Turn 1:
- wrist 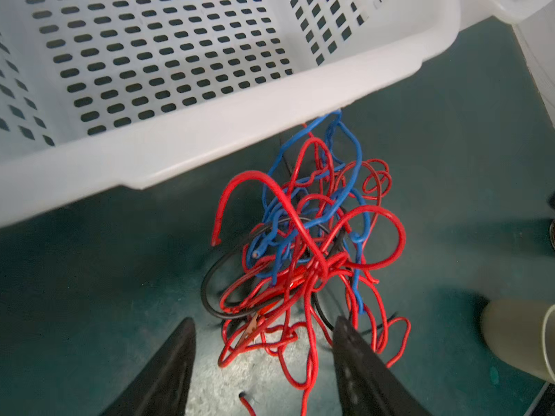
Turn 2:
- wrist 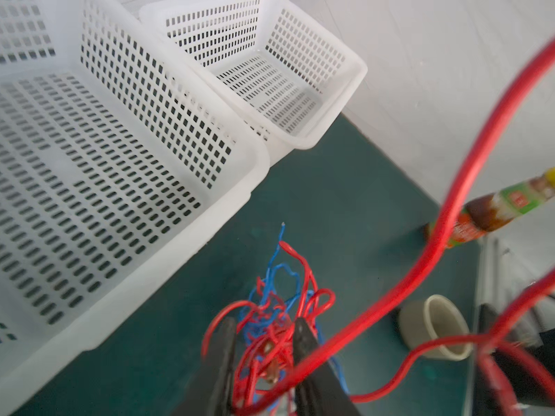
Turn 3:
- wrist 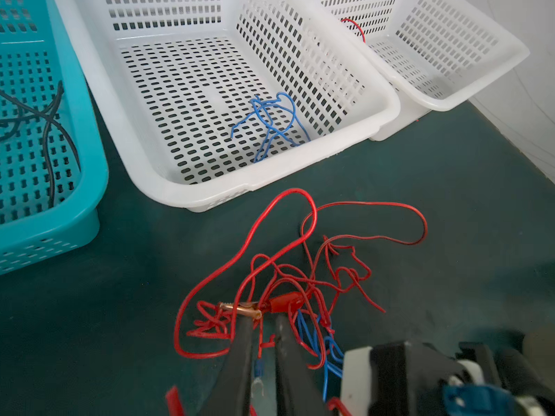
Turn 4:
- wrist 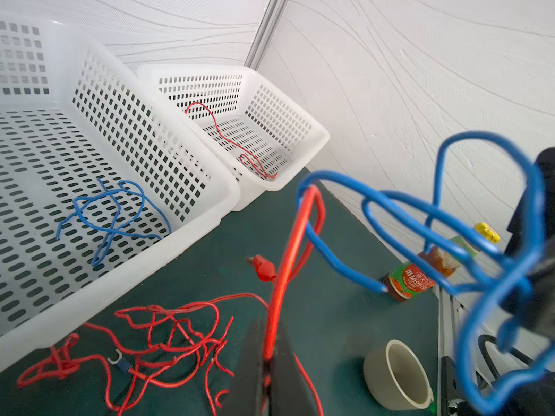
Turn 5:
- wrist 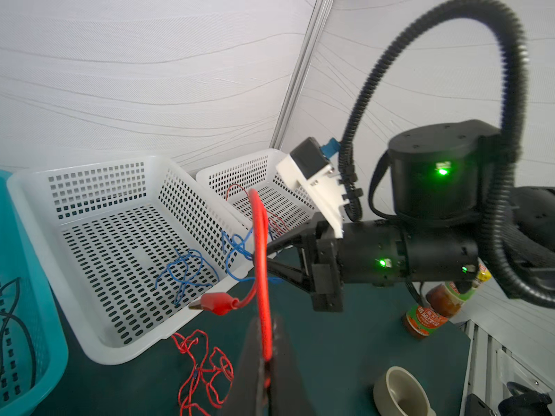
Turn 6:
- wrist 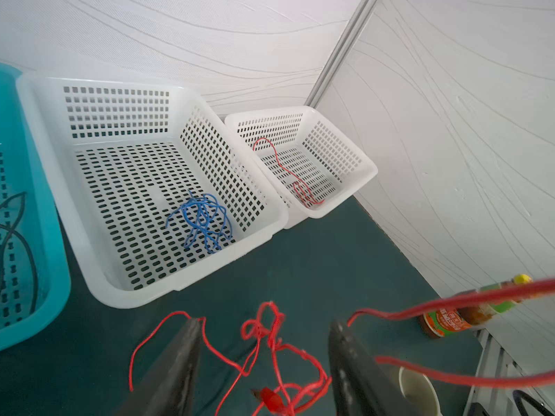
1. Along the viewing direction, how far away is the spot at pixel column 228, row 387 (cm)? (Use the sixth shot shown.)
Roughly 29.0 cm
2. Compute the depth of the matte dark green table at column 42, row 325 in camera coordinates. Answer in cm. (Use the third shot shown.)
Roughly 17.4 cm
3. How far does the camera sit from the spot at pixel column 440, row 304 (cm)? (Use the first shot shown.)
Roughly 25.4 cm
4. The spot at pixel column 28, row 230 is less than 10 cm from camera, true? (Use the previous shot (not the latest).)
No
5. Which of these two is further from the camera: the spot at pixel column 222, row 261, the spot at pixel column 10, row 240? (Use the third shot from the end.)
The spot at pixel column 222, row 261
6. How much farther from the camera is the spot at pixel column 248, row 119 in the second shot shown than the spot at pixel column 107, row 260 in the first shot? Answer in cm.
11.6 cm
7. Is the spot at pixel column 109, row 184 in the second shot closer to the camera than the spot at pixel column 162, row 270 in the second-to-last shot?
Yes
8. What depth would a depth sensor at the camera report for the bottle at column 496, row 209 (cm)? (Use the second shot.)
Roughly 37.0 cm
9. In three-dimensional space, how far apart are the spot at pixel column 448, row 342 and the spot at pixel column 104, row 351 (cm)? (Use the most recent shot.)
Roughly 60.8 cm
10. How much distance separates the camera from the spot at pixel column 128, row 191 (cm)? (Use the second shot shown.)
Roughly 25.4 cm
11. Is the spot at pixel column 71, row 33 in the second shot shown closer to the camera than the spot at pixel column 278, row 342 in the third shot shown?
No
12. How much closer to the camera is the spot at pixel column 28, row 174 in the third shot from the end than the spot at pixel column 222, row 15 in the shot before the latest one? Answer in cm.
22.8 cm
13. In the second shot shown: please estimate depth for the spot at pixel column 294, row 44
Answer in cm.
Roughly 49.4 cm
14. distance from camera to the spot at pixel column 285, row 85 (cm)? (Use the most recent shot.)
Roughly 66.6 cm
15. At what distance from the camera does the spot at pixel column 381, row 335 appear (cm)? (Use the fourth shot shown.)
Roughly 39.3 cm
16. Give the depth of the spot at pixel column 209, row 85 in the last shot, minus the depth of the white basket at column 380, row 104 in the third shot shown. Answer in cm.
27.1 cm
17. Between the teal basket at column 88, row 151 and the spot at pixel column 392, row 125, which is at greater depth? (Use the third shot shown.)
The spot at pixel column 392, row 125
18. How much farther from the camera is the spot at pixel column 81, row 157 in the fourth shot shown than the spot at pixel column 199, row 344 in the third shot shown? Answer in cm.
9.1 cm
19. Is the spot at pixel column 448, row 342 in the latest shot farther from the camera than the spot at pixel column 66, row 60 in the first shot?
Yes
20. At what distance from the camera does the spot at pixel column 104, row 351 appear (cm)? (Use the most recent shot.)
Roughly 25.3 cm
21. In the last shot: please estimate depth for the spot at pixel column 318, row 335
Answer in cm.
Roughly 38.6 cm
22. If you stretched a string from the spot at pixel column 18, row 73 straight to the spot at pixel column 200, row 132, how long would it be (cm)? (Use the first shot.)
Roughly 13.1 cm
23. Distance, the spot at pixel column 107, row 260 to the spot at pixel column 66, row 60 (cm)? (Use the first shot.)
Roughly 12.4 cm
